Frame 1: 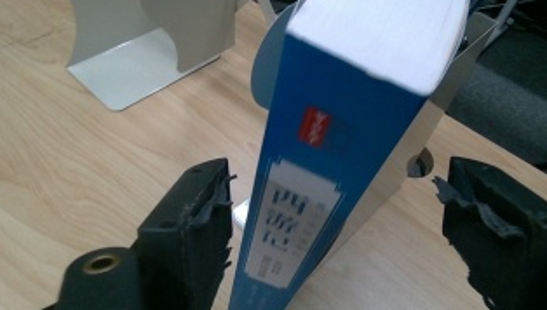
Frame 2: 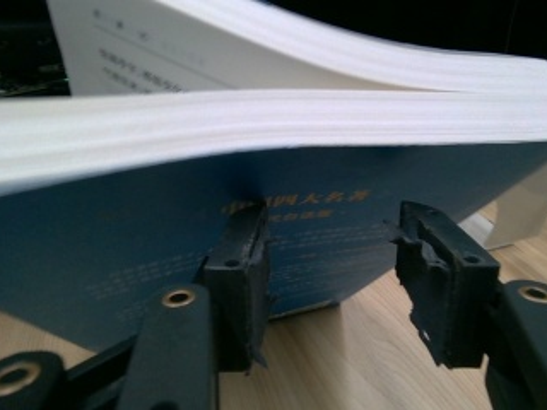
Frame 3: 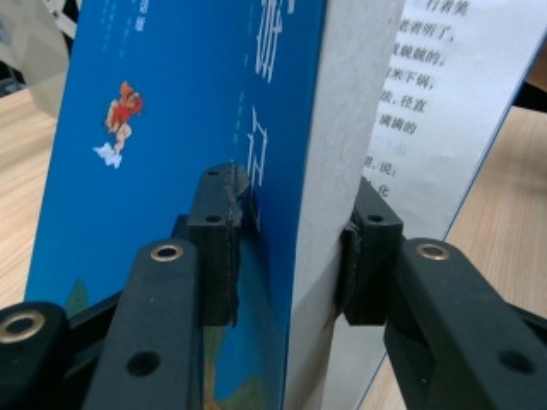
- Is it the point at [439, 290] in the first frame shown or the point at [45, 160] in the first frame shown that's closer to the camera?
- That would be the point at [439, 290] in the first frame shown.
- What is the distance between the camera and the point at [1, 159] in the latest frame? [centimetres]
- Its depth is about 34.2 centimetres.
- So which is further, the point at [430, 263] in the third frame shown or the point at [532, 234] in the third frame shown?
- That would be the point at [532, 234] in the third frame shown.
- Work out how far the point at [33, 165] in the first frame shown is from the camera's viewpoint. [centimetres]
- The camera is 33.4 centimetres from the point at [33, 165] in the first frame shown.
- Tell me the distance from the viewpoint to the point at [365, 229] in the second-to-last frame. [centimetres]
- Around 17.0 centimetres.
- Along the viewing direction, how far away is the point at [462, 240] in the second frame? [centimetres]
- That's 7.8 centimetres.
